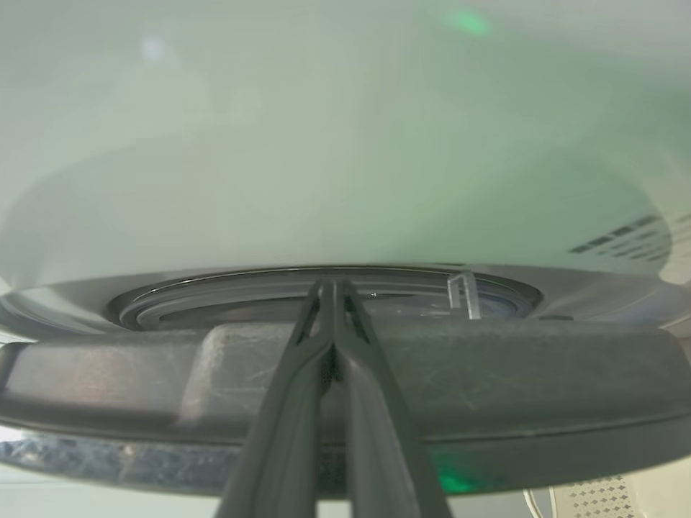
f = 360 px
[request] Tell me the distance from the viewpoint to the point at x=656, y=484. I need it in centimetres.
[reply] 42.1 centimetres
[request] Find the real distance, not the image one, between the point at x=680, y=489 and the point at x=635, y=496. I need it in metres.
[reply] 0.052 metres
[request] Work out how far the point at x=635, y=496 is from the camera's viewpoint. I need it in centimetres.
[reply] 43.6 centimetres
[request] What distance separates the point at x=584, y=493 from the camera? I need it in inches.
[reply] 17.9 inches
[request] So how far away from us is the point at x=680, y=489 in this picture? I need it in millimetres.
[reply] 400 millimetres
